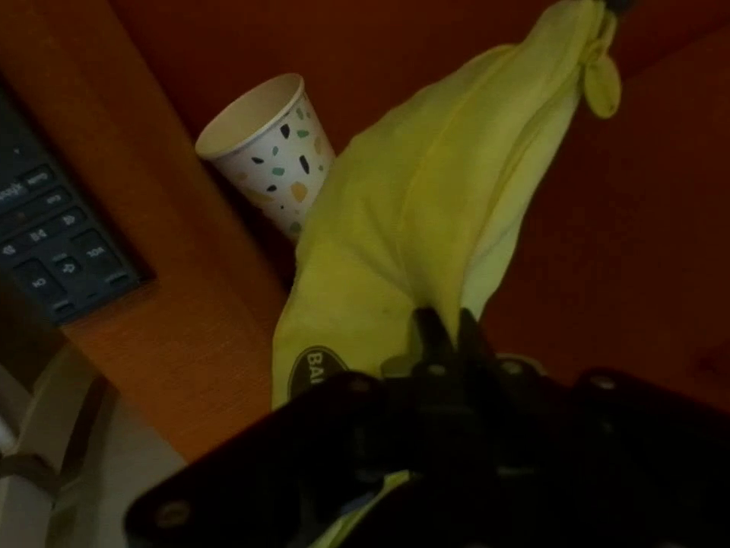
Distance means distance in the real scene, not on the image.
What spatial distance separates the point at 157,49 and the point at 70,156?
21.8 centimetres

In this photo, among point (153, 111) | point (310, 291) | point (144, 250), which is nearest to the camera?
point (310, 291)

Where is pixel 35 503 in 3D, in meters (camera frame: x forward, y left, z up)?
(0.470, 0.284, -0.198)

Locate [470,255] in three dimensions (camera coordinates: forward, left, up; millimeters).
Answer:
(152, -28, 5)

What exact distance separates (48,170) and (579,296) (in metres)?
0.30

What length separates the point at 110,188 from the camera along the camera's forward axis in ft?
0.73

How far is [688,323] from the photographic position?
31.3cm

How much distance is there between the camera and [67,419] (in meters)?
0.58

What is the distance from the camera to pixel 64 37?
0.691 feet

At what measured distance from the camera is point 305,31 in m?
0.41

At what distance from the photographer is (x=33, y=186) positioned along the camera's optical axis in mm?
197

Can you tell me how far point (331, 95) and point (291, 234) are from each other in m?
0.12

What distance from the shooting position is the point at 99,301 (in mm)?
229

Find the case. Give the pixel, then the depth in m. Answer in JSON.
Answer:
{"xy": [410, 205], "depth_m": 0.162}

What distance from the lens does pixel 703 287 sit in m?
0.33

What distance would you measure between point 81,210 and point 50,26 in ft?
0.22

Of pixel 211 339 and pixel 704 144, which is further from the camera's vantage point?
pixel 704 144

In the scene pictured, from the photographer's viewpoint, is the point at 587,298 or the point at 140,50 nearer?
the point at 587,298
